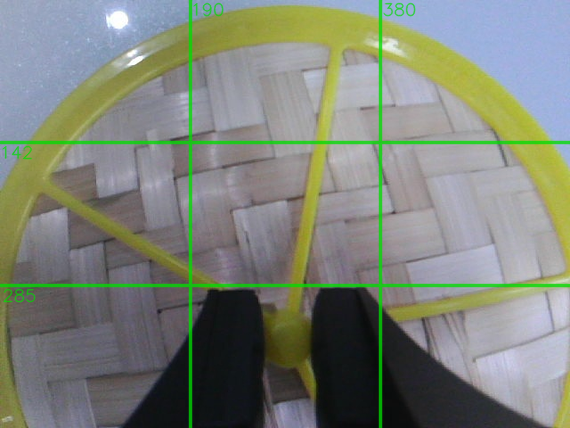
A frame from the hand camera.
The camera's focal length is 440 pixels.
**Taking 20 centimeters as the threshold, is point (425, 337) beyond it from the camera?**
Nope

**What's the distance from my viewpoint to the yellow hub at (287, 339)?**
12.5 centimeters

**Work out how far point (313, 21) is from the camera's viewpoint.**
15.9 centimeters

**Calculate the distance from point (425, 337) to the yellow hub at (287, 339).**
4.5 centimeters

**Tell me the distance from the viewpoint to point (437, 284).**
13.9 centimeters

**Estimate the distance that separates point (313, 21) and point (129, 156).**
8.0 centimeters

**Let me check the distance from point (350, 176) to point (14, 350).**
12.6 centimeters

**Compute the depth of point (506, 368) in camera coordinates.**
14.4 centimeters

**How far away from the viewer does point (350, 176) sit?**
14.3 centimeters

